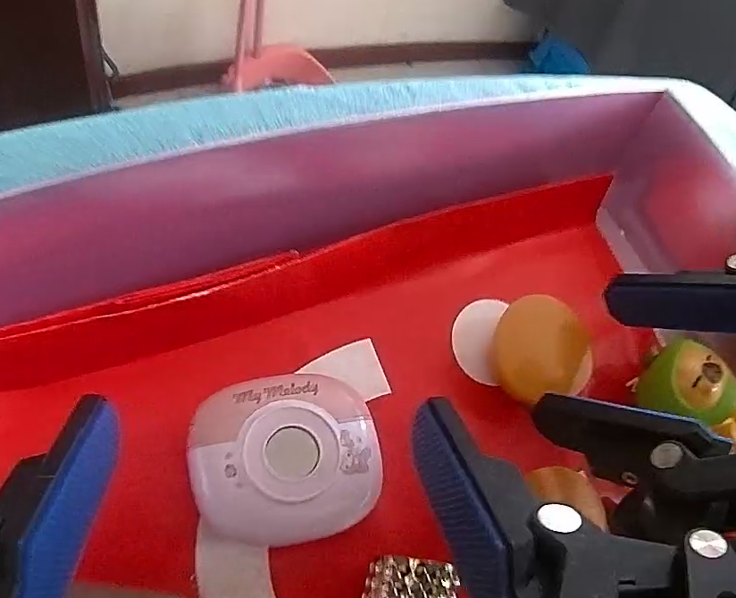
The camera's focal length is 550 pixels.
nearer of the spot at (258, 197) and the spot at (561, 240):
spot at (258, 197)
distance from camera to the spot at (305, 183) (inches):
5.6
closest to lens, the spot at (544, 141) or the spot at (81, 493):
spot at (81, 493)
